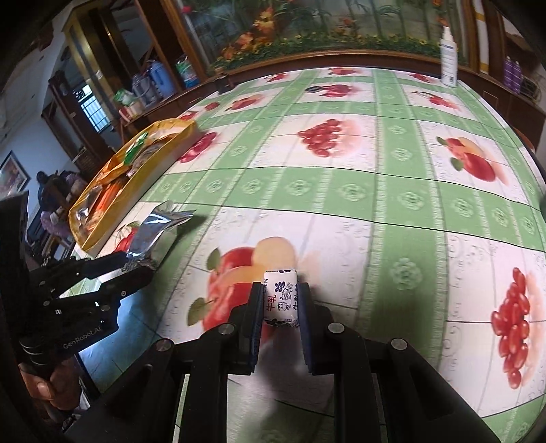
Assess if the spot at (181,243) is at a larger distance from the camera than the spot at (136,211).
no

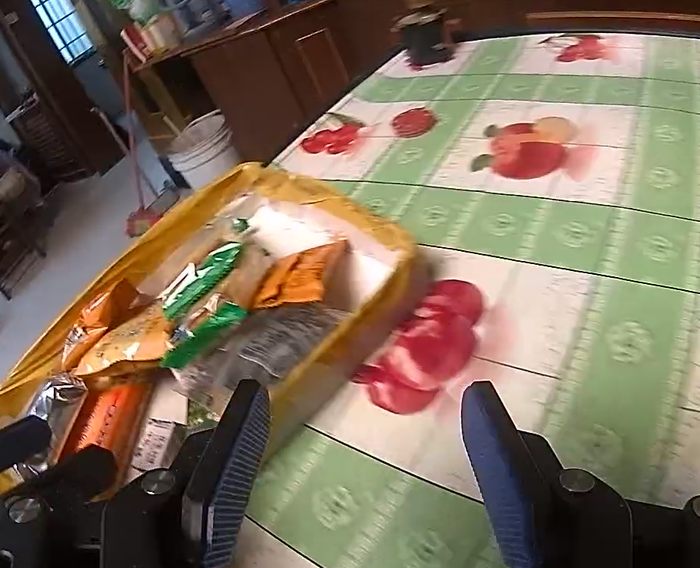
Assess if the spot at (517,14) is at a larger distance from the camera than the spot at (447,540).
yes

